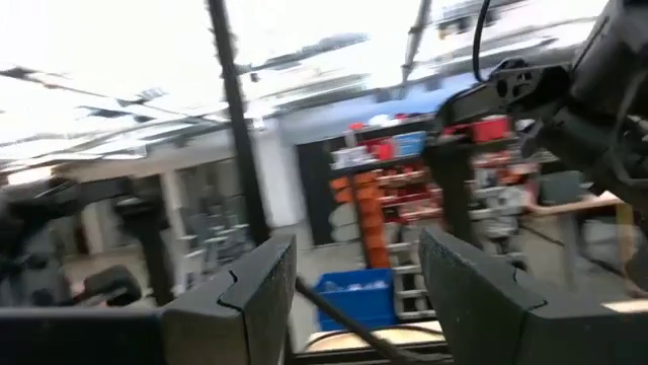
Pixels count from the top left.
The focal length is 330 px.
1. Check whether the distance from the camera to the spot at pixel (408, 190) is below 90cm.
No.
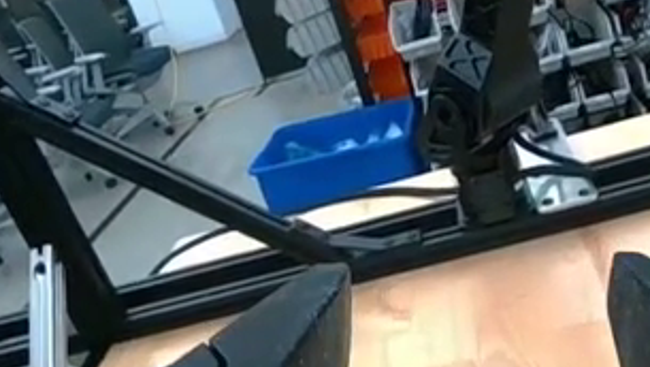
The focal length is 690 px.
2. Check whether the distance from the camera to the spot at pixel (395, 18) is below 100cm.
No.
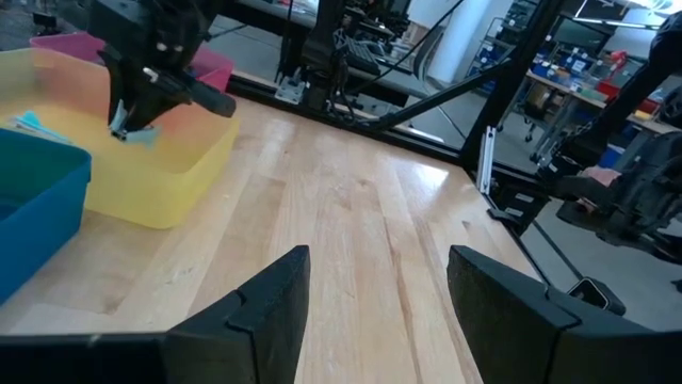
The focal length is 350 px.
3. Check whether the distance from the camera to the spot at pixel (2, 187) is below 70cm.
Yes.
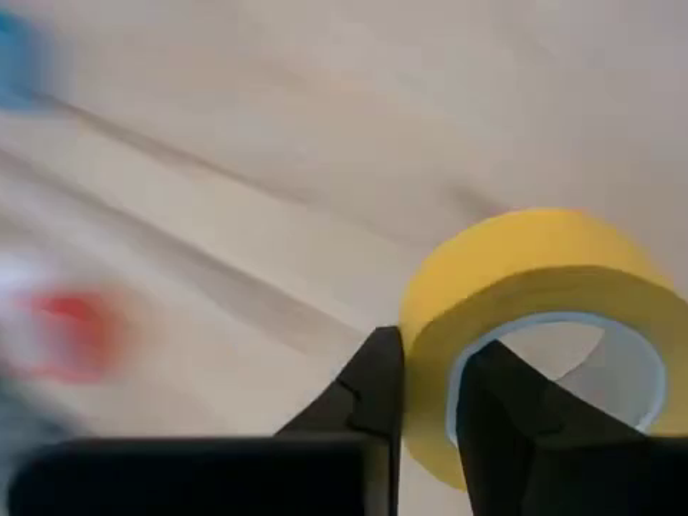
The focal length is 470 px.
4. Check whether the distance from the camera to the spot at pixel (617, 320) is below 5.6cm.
No.
